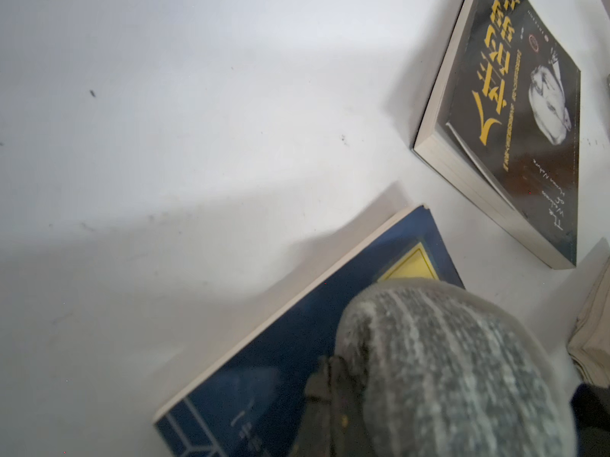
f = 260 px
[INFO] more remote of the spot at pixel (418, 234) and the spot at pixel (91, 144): spot at pixel (418, 234)
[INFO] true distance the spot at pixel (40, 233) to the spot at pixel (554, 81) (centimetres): 35
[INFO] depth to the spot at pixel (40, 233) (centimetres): 9
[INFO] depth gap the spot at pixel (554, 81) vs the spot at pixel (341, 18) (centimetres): 6
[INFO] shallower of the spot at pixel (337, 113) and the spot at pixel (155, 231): spot at pixel (155, 231)
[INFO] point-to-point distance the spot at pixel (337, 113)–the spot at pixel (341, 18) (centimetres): 6
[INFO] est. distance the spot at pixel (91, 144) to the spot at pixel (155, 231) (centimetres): 4
